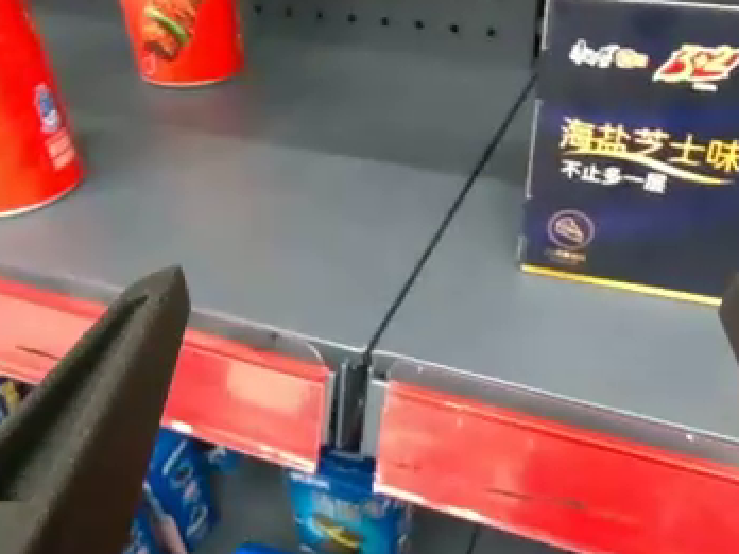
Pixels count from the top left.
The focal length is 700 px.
Which of the surface at (156, 232) and the surface at (81, 149) is at the front, depth-wise?
A. the surface at (156, 232) B. the surface at (81, 149)
A.
Of the surface at (45, 287) and the surface at (285, 366), which sits deeper in the scene?
A. the surface at (45, 287) B. the surface at (285, 366)
A.
Which is nearer in depth, the surface at (682, 215) or the surface at (69, 461)?
A. the surface at (682, 215) B. the surface at (69, 461)
B.
how far the surface at (156, 232) from the surface at (69, 461)
A. 4 in B. 6 in C. 10 in D. 2 in
C.
Depth of the surface at (389, 283) from the viewer?
A. 28 in B. 18 in C. 11 in
C.
